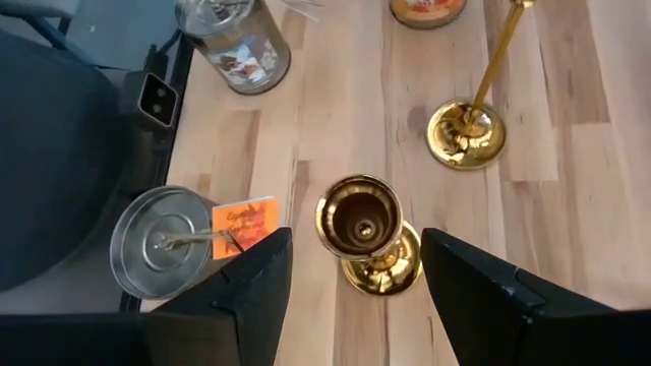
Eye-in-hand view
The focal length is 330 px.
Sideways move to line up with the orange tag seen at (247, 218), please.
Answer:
left by 68 millimetres
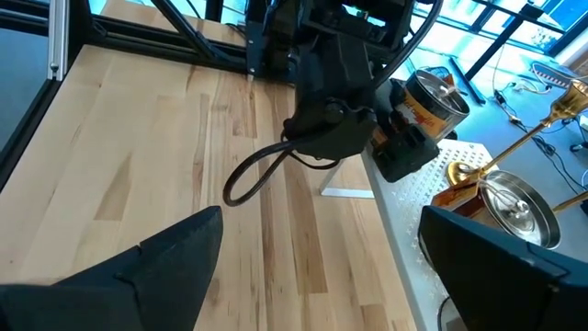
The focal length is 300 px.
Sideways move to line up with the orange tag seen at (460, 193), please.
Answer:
right by 132 millimetres
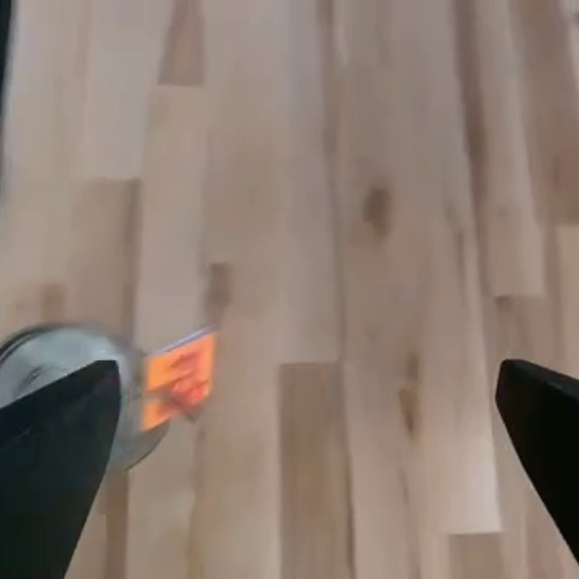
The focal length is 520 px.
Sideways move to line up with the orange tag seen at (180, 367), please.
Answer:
left by 53 millimetres
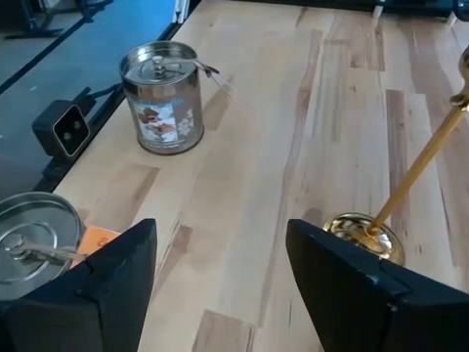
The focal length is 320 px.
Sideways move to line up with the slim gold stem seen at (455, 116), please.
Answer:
right by 114 millimetres
